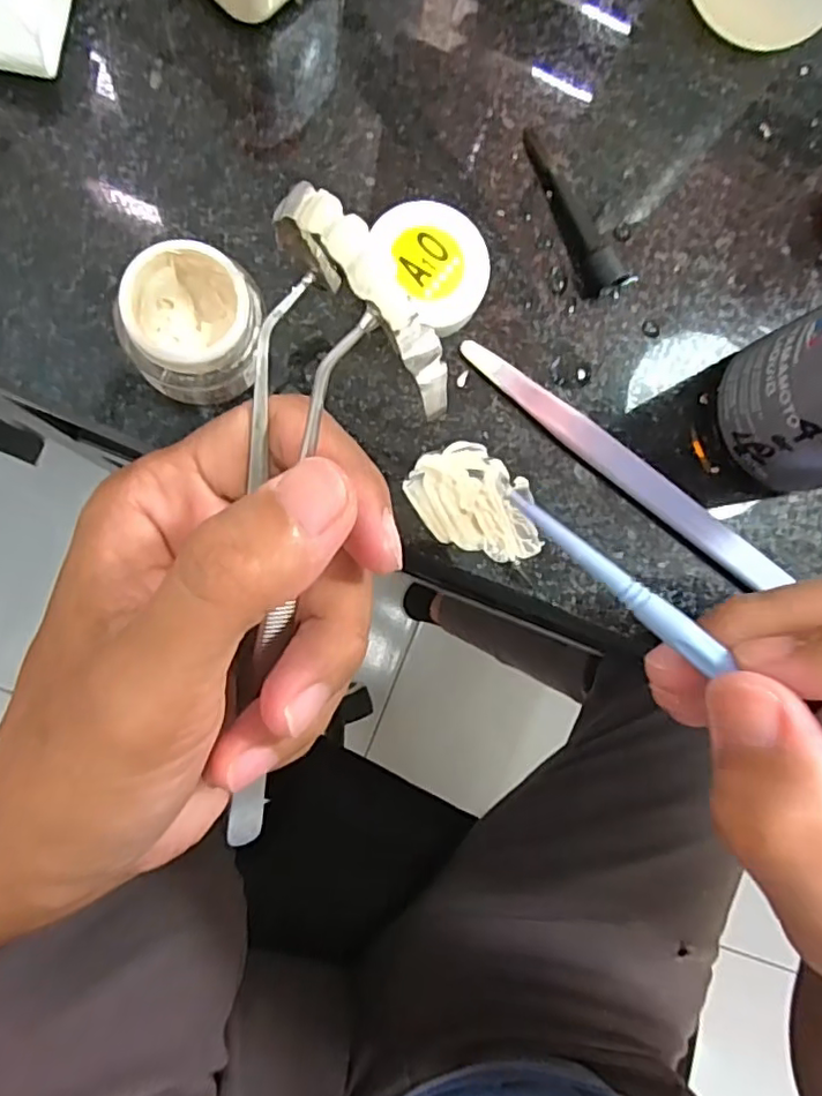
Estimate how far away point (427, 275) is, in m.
0.166
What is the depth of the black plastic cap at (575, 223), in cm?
17.9
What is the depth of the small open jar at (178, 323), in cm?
15.5
